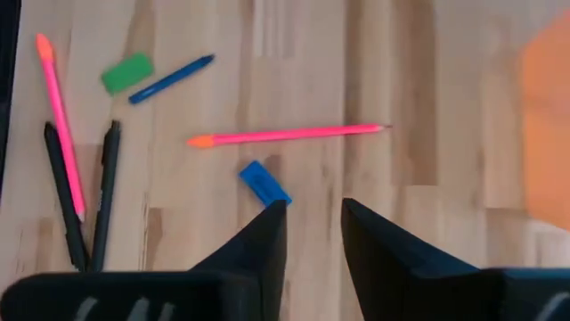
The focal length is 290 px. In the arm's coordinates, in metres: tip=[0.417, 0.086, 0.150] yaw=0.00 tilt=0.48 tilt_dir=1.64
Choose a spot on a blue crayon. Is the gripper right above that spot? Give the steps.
Blue crayon: pixel (171, 79)
Spot straight below the gripper: (309, 201)
Gap right in the picture: about -0.129 m
Gap up in the picture: about 0.112 m
Picture right, in the arm's axes = (cos(yaw), sin(yaw)) = (cos(0.00), sin(0.00)) = (1.000, 0.000)
Picture up, in the arm's axes = (-sin(yaw), cos(yaw)) = (0.000, 1.000)
Move = gap right * picture right + gap up * picture up = -0.129 * (1.000, 0.000) + 0.112 * (0.000, 1.000) = (-0.129, 0.112) m
Target = tip + move = (0.417, 0.086) + (-0.129, 0.112) = (0.288, 0.198) m
Length of the move = sqrt((-0.129)^2 + 0.112^2) = 0.171 m
Lined up (within 0.02 m)? 0.171 >= 0.02, so no
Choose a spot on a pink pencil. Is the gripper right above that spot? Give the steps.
Pink pencil: pixel (285, 135)
Spot straight below the gripper: (309, 201)
Gap right in the picture: about -0.022 m
Gap up in the picture: about 0.060 m
Picture right, in the arm's axes = (cos(yaw), sin(yaw)) = (cos(0.00), sin(0.00)) = (1.000, 0.000)
Picture up, in the arm's axes = (-sin(yaw), cos(yaw)) = (0.000, 1.000)
Move = gap right * picture right + gap up * picture up = -0.022 * (1.000, 0.000) + 0.060 * (0.000, 1.000) = (-0.022, 0.060) m
Target = tip + move = (0.417, 0.086) + (-0.022, 0.060) = (0.395, 0.146) m
Length of the move = sqrt((-0.022)^2 + 0.060^2) = 0.064 m
Lined up (within 0.02 m)? 0.064 >= 0.02, so no
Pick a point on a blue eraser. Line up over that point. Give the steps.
Blue eraser: pixel (265, 182)
Spot straight below the gripper: (309, 201)
Gap right in the picture: about -0.039 m
Gap up in the picture: about 0.017 m
Picture right, in the arm's axes = (cos(yaw), sin(yaw)) = (cos(0.00), sin(0.00)) = (1.000, 0.000)
Picture up, in the arm's axes = (-sin(yaw), cos(yaw)) = (0.000, 1.000)
Move = gap right * picture right + gap up * picture up = -0.039 * (1.000, 0.000) + 0.017 * (0.000, 1.000) = (-0.039, 0.017) m
Target = tip + move = (0.417, 0.086) + (-0.039, 0.017) = (0.378, 0.103) m
Length of the move = sqrt((-0.039)^2 + 0.017^2) = 0.043 m
Lined up to begin with (within 0.02 m)? 0.043 >= 0.02, so no
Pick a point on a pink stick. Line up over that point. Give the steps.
Pink stick: pixel (58, 116)
Spot straight below the gripper: (309, 201)
Gap right in the picture: about -0.234 m
Gap up in the picture: about 0.077 m
Picture right, in the arm's axes = (cos(yaw), sin(yaw)) = (cos(0.00), sin(0.00)) = (1.000, 0.000)
Picture up, in the arm's axes = (-sin(yaw), cos(yaw)) = (0.000, 1.000)
Move = gap right * picture right + gap up * picture up = -0.234 * (1.000, 0.000) + 0.077 * (0.000, 1.000) = (-0.234, 0.077) m
Target = tip + move = (0.417, 0.086) + (-0.234, 0.077) = (0.183, 0.163) m
Length of the move = sqrt((-0.234)^2 + 0.077^2) = 0.246 m
Lined up to begin with (within 0.02 m)? 0.246 >= 0.02, so no
